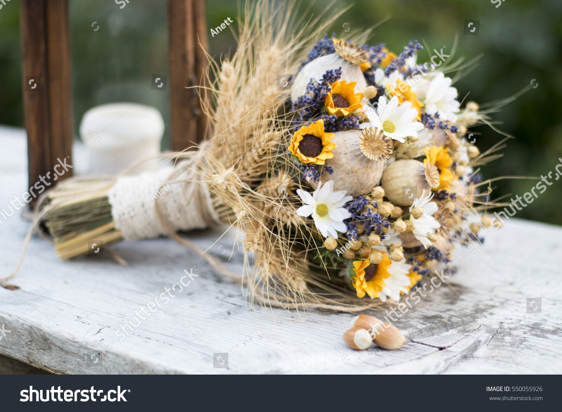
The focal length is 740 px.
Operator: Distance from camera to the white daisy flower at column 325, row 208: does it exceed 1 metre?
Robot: no
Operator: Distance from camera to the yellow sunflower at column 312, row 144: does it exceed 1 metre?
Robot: no
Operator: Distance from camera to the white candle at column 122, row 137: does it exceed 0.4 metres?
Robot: yes
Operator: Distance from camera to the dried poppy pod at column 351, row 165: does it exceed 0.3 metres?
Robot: yes
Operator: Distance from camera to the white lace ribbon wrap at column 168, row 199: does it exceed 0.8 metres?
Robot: no
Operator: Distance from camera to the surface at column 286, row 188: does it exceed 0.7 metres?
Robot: no
